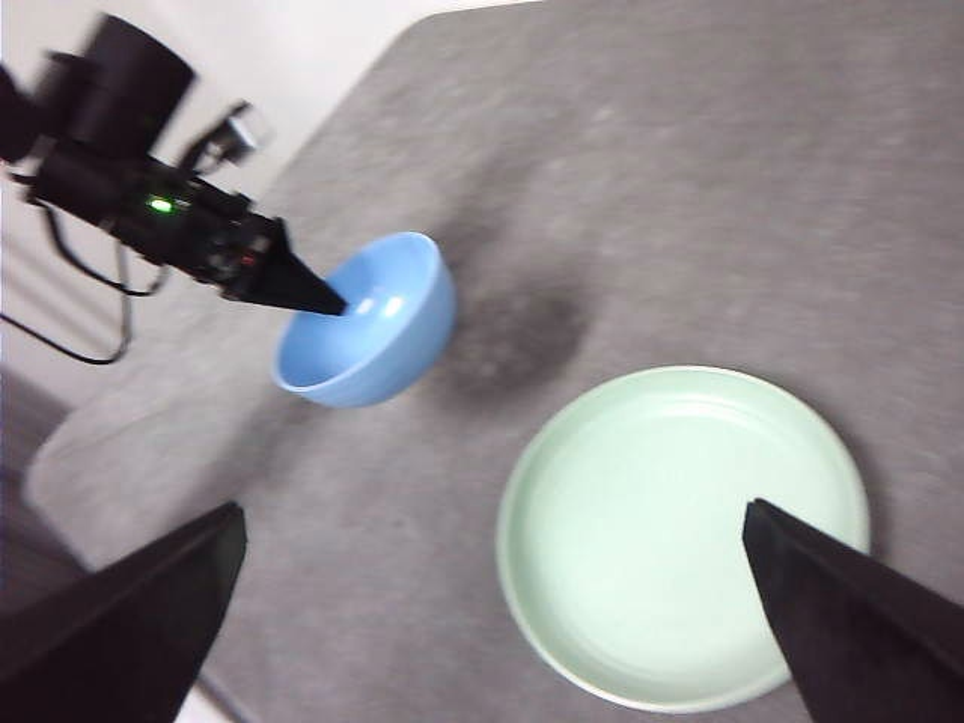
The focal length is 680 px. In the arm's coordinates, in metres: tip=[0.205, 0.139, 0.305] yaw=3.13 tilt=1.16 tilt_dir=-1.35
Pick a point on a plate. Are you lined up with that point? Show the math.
Plate: at (677, 535)
Where the gripper would land if lowered straight down: below the image
Gap right in the image: about -0.021 m
Gap up in the image: about 0.129 m
Image right, in the arm's axes = (cos(yaw), sin(yaw)) = (cos(3.13), sin(3.13)) = (-1.000, 0.012)
Image up, in the arm's axes = (-sin(yaw), cos(yaw)) = (-0.012, -1.000)
Move = gap right * image right + gap up * image up = -0.021 * (-1.000, 0.012) + 0.129 * (-0.012, -1.000) = (0.019, -0.129) m
New position = tip + move = (0.205, 0.139) + (0.019, -0.129) = (0.224, 0.010) m
Distance to move = sqrt(0.019^2 + (-0.129)^2) = 0.130 m
Lined up (within 0.02 m)? 0.130 >= 0.02, so no
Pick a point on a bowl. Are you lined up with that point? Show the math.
Bowl: at (375, 324)
Where the gripper would land if lowered straight down: below the image
Gap right in the image: about -0.195 m
Gap up in the image: about 0.300 m
Image right, in the arm's axes = (cos(yaw), sin(yaw)) = (cos(3.13), sin(3.13)) = (-1.000, 0.012)
Image up, in the arm's axes = (-sin(yaw), cos(yaw)) = (-0.012, -1.000)
Move = gap right * image right + gap up * image up = -0.195 * (-1.000, 0.012) + 0.300 * (-0.012, -1.000) = (0.191, -0.302) m
New position = tip + move = (0.205, 0.139) + (0.191, -0.302) = (0.396, -0.163) m
Distance to move = sqrt(0.191^2 + (-0.302)^2) = 0.357 m
Lined up (within 0.02 m)? 0.357 >= 0.02, so no
